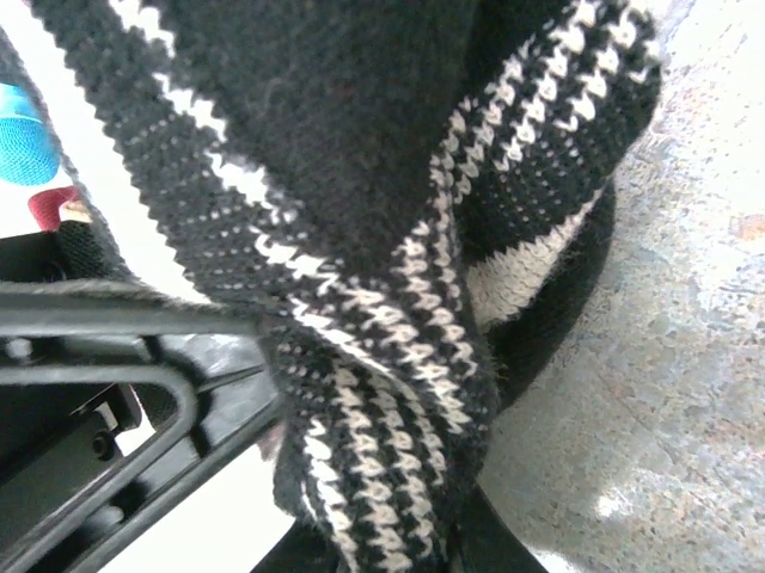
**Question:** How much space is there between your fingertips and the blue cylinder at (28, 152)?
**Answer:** 36.4 cm

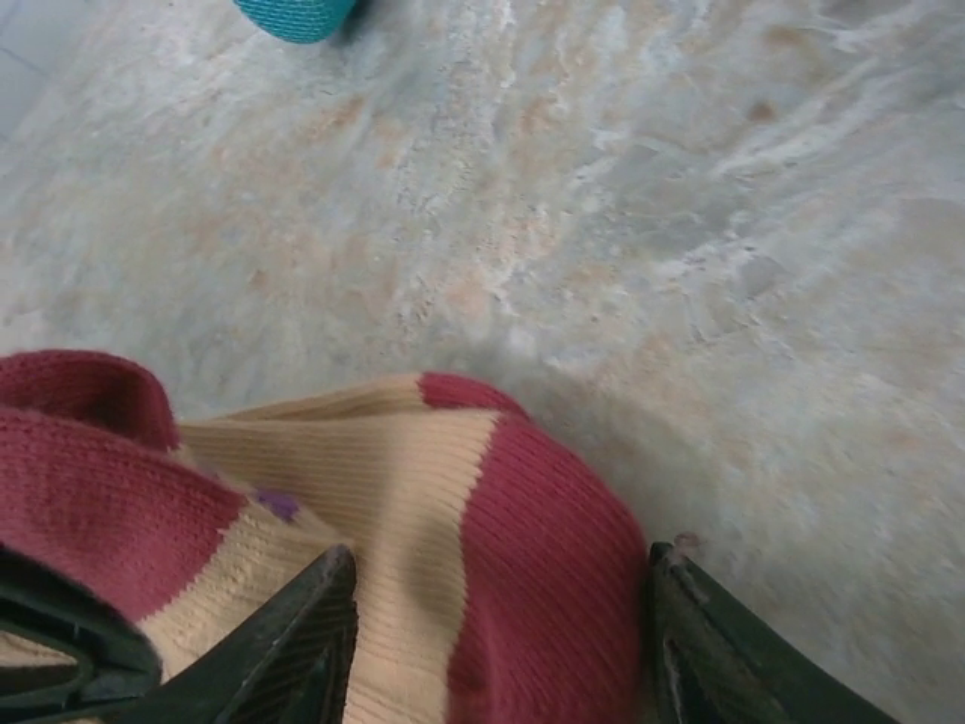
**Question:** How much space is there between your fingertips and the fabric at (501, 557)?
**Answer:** 0.5 cm

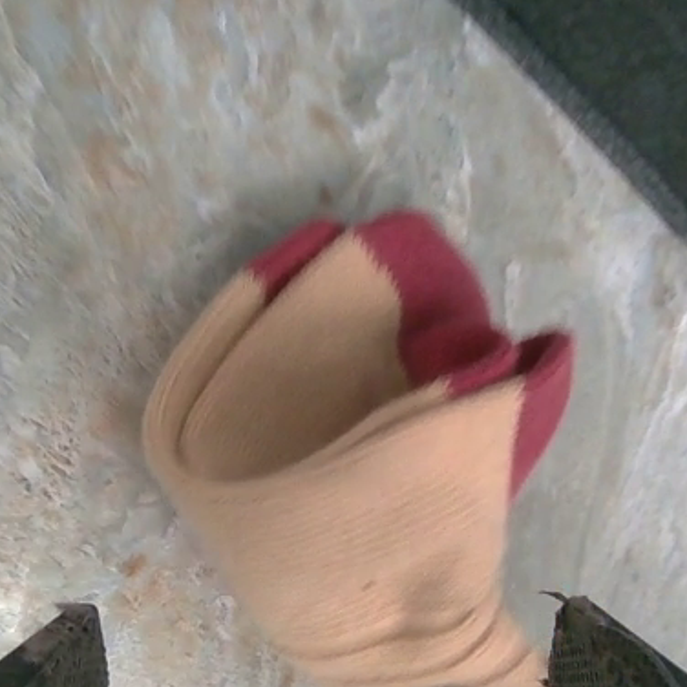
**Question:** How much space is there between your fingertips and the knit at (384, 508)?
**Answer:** 3.8 cm

